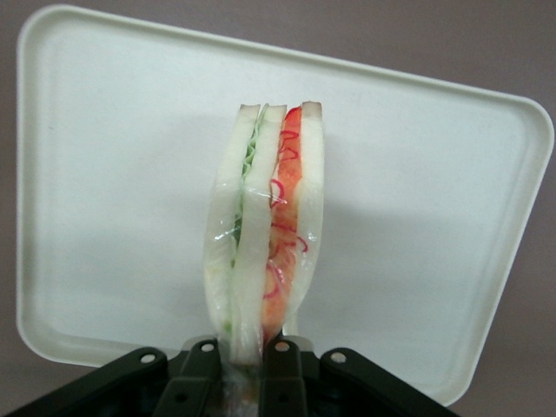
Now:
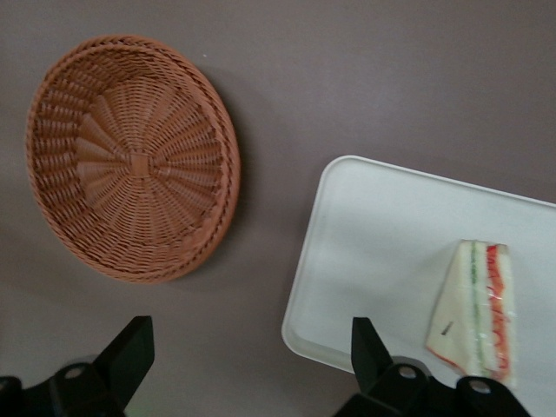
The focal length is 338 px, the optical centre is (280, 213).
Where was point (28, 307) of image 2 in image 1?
out of view
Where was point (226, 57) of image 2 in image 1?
out of view
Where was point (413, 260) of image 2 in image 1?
[205, 184]
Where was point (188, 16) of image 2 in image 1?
out of view
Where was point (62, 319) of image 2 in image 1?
out of view
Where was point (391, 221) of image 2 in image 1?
[160, 125]
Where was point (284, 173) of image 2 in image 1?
out of view
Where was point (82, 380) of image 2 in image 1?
on the gripper
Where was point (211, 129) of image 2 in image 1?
out of view
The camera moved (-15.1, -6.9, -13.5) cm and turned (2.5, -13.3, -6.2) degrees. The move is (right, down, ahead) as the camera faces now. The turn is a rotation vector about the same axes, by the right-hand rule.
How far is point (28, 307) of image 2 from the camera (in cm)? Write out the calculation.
In image 1: out of view, so can't triangulate
Estimated depth ≈ 54.7 cm
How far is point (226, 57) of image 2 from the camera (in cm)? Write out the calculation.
In image 1: out of view, so can't triangulate
Estimated depth ≈ 40.3 cm
